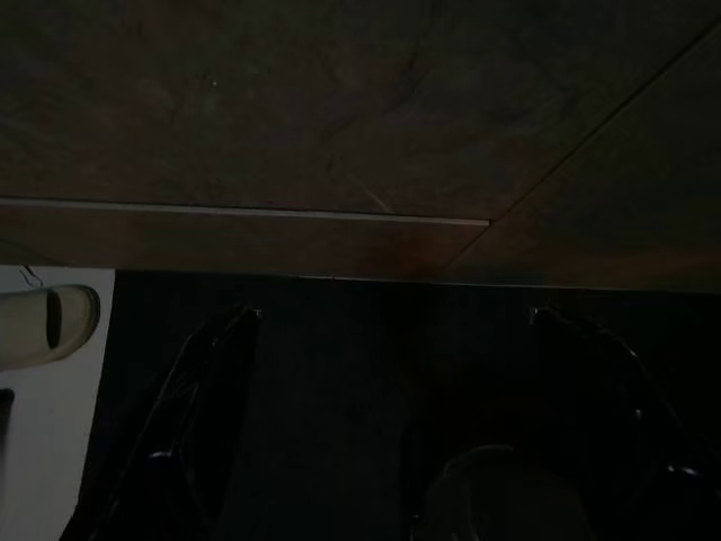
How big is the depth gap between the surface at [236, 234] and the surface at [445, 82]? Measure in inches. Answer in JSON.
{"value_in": 10.2}
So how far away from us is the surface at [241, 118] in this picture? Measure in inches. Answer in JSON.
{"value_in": 10.0}
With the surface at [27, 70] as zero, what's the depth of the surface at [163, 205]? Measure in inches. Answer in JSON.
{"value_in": 6.9}
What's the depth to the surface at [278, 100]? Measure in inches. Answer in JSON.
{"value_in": 9.3}
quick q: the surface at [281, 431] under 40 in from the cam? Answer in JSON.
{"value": true}
